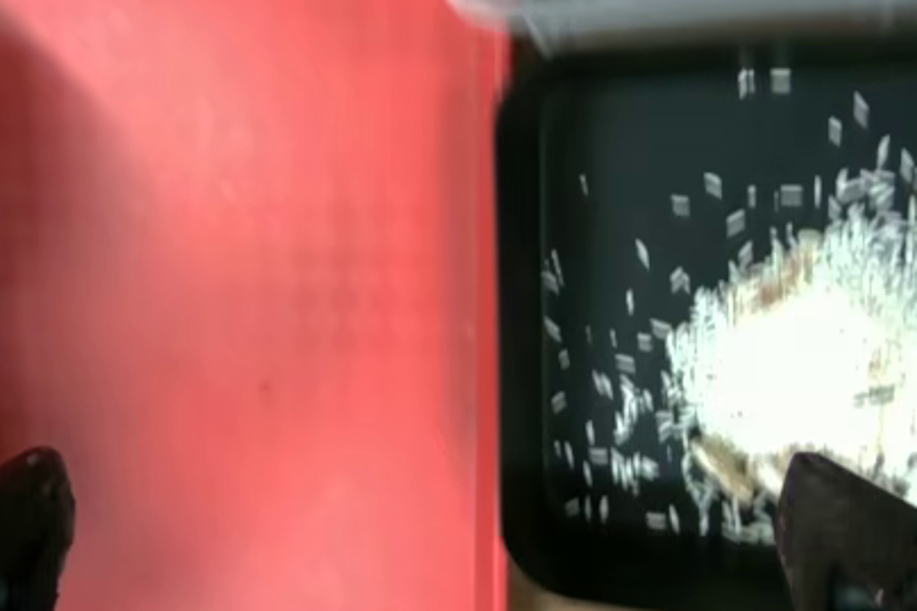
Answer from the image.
Q: What's the z-distance of the black tray located at (636,119) from the camera?
Options: 14.7 cm | 46.3 cm | 26.1 cm | 8.3 cm
A: 26.1 cm
Q: Current distance from fingertips to the red tray located at (191,73)?
Options: 25.7 cm | 12.1 cm | 5.7 cm
A: 25.7 cm
Q: The black tray located at (636,119) on the left side of the tool?
Options: No | Yes
A: No
